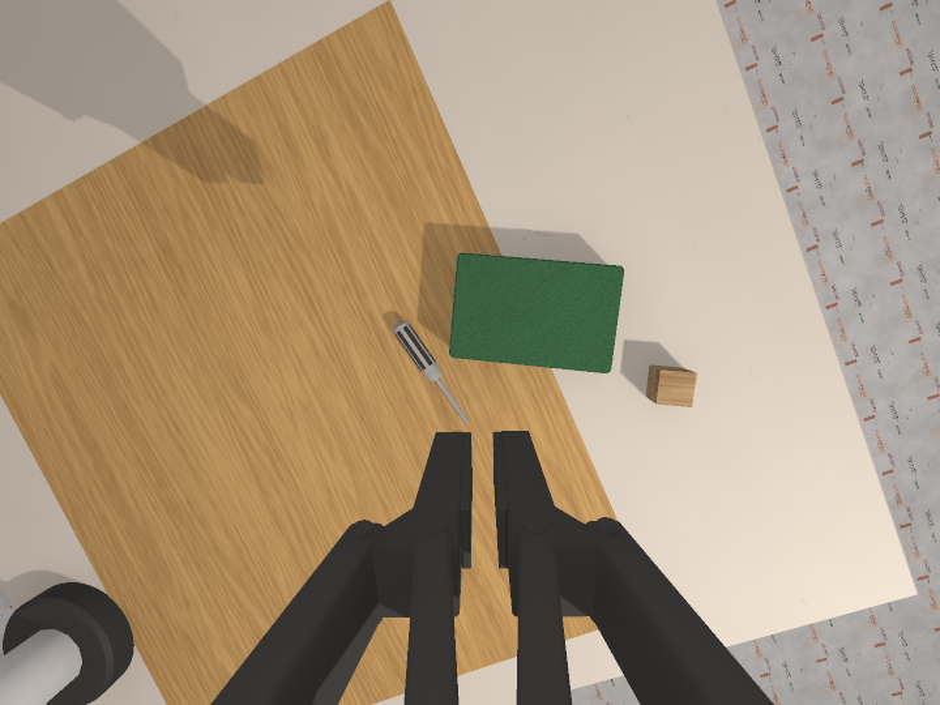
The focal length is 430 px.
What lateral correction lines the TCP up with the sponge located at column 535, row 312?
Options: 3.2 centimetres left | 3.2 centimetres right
3.2 centimetres right
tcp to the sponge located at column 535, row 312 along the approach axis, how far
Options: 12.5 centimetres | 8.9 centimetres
12.5 centimetres
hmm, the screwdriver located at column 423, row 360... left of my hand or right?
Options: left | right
left
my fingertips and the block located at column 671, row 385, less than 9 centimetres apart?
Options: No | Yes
No
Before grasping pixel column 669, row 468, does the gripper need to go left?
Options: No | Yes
No
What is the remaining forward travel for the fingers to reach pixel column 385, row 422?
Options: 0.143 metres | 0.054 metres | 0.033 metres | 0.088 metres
0.143 metres
